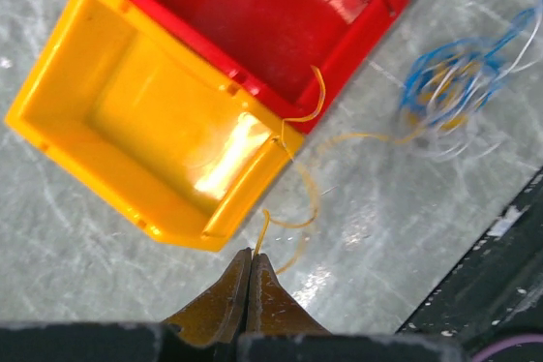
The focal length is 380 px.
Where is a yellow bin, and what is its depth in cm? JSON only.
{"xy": [166, 137], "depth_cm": 33.4}
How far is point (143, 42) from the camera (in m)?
0.318
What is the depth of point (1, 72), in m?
0.341
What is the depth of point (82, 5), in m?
0.245
